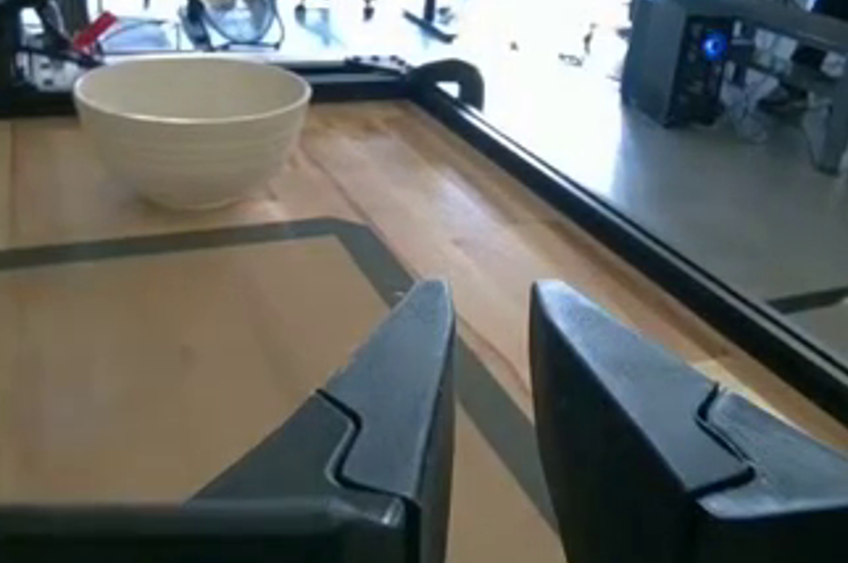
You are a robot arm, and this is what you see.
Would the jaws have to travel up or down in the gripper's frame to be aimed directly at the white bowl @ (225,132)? down
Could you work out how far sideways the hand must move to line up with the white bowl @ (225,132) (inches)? left 5 in
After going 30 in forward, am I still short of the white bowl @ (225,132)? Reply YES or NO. NO
